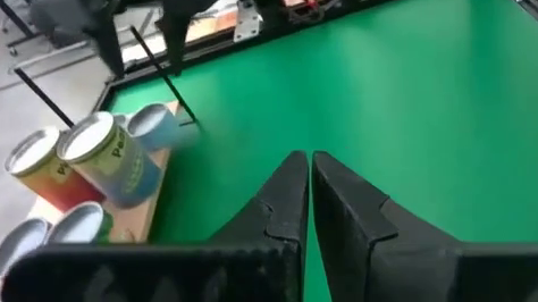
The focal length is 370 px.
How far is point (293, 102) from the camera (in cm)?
53.4
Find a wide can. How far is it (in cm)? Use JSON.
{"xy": [99, 149], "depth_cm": 37.2}
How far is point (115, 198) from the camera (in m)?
0.407
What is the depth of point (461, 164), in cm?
37.5
